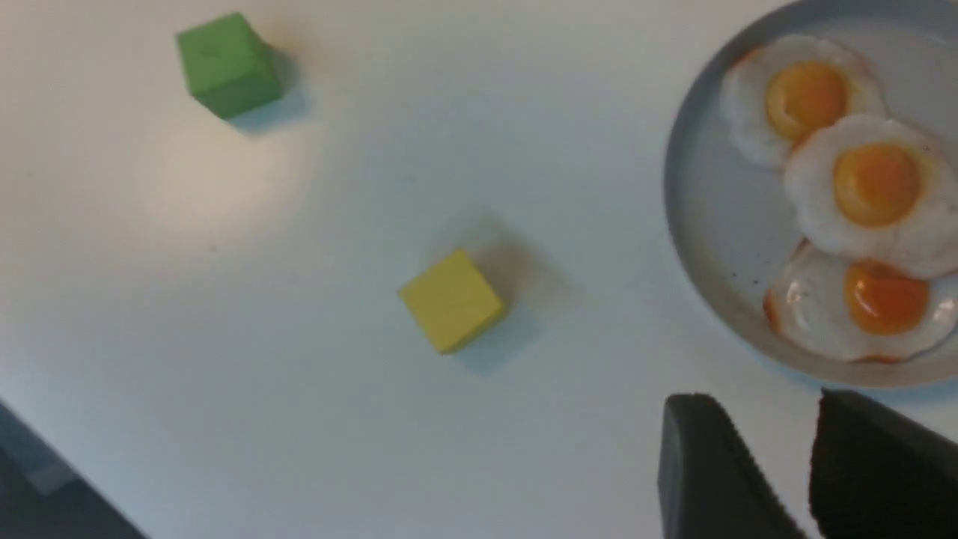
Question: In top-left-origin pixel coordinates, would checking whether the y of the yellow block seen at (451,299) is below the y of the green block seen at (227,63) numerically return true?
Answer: no

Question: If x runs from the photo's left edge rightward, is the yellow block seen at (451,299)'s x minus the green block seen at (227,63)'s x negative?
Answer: no

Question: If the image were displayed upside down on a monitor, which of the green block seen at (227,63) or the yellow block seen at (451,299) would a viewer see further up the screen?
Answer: the yellow block

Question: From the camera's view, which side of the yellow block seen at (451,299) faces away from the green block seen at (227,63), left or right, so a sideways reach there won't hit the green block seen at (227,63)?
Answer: right

